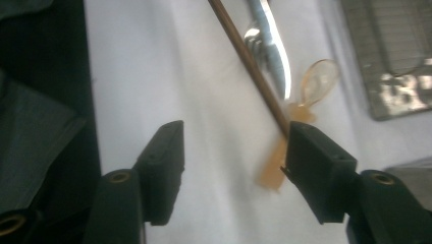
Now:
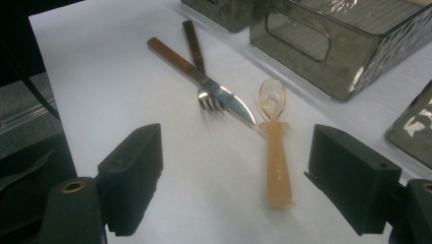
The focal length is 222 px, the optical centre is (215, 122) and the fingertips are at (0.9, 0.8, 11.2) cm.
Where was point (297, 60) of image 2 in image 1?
[369, 47]
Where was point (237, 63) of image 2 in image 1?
[306, 13]
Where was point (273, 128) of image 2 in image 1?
[299, 115]
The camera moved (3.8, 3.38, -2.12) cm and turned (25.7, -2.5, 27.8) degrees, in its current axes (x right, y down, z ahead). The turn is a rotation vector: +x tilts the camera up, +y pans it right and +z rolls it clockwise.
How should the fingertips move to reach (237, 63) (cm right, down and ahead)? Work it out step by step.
Match in image 1: (306, 13)
Lens distortion: small
Corrected for the turn = (306, 13) rotated by (-25.7, 2.5, -27.8) degrees = (272, 89)
Parallax in x = 272 − 237 = 35 px
Pixels from centre = 272 − 215 = 57 px
Depth = (focal length × move right − pixels from centre × move ahead) ÷ parallax = (222 × 3.8 − 57 × (-2.12)) ÷ 35 = (843.6 − (-120.84)) ÷ 35 = 964.44 ÷ 35 = 27.6 cm
Right of the camera = (x − centre x) × depth ÷ focal length = (237 − 215) × 27.6 ÷ 222 = 2.7 cm
Down from the camera = (y − centre y) × depth ÷ focal length = (63 − 122) × 27.6 ÷ 222 = -7.3 cm
From the fingertips = (right, down, depth) − fingertips = (2.7, -7.3, 27.6) − (0.9, 0.8, 11.2) = (1.8, -8.1, 16.4) cm
Between the fingers? no
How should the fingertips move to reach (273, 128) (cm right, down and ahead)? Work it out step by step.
Match in image 1: (299, 115)
Lens distortion: small
Corrected for the turn = (299, 115) rotated by (-25.7, 2.5, -27.8) degrees = (325, 171)
Parallax in x = 325 − 273 = 52 px
Pixels from centre = 325 − 215 = 110 px
Depth = (focal length × move right − pixels from centre × move ahead) ÷ parallax = (222 × 3.8 − 110 × (-2.12)) ÷ 52 = (843.6 − (-233.2)) ÷ 52 = 1076.8 ÷ 52 = 20.7 cm
Right of the camera = (x − centre x) × depth ÷ focal length = (273 − 215) × 20.7 ÷ 222 = 5.4 cm
Down from the camera = (y − centre y) × depth ÷ focal length = (128 − 122) × 20.7 ÷ 222 = 0.6 cm
From the fingertips = (right, down, depth) − fingertips = (5.4, 0.6, 20.7) − (0.9, 0.8, 11.2) = (4.5, -0.2, 9.5) cm
Between the fingers? no
